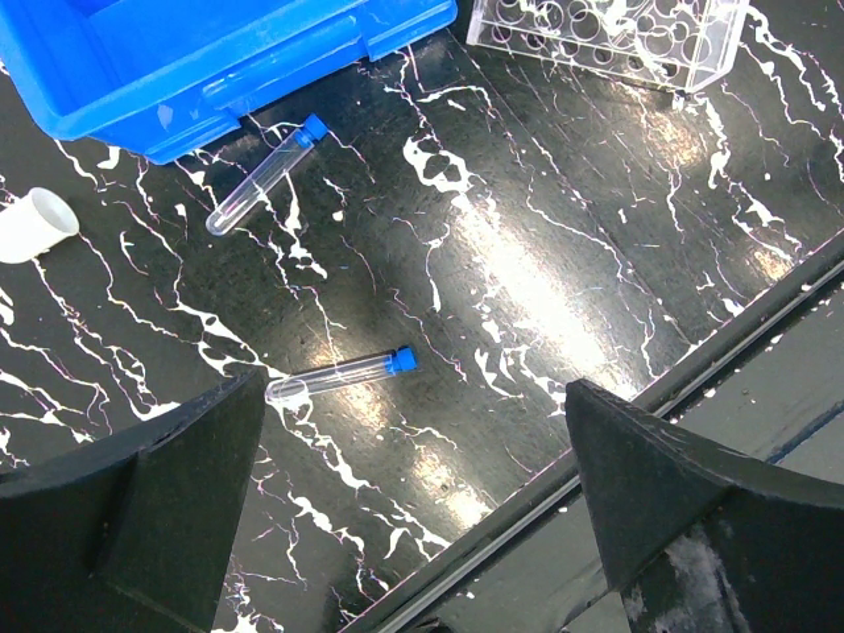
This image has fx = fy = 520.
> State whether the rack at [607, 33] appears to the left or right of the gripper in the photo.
right
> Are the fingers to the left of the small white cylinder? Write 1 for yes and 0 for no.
0
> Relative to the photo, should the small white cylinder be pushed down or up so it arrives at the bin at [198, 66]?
up
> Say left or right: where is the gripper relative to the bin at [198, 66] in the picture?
right
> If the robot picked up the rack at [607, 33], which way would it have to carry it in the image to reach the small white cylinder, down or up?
down
